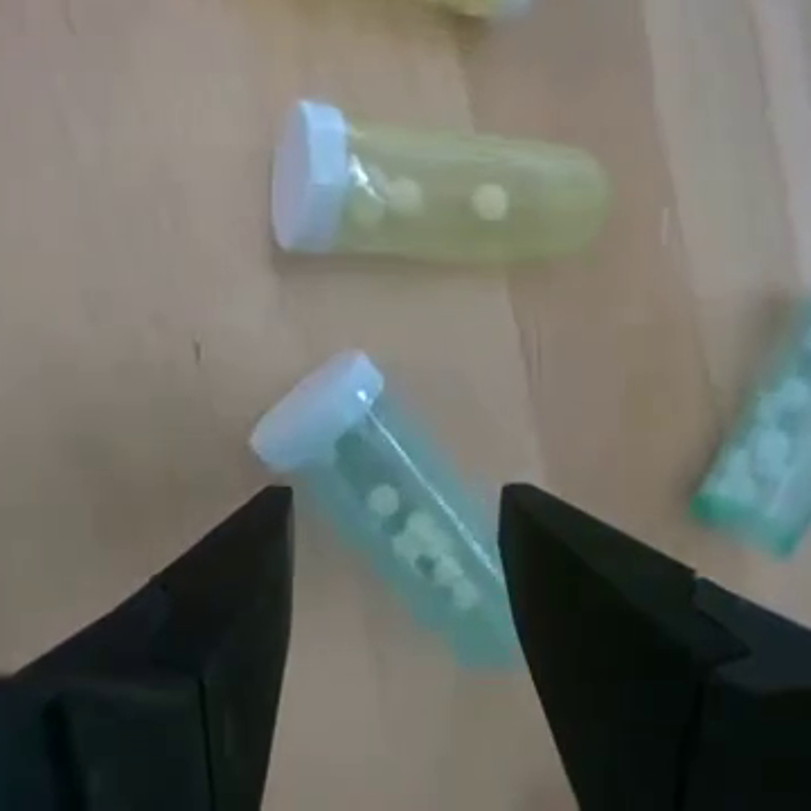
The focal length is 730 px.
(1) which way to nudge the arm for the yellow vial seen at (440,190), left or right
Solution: right
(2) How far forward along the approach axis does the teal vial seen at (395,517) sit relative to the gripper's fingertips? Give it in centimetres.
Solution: 1.7
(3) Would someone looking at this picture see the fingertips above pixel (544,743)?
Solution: yes
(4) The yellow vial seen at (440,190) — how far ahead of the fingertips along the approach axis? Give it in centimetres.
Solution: 4.3
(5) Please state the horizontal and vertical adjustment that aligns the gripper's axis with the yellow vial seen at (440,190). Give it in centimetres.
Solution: right by 1.0, up by 4.6
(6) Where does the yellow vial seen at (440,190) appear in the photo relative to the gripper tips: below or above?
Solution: above
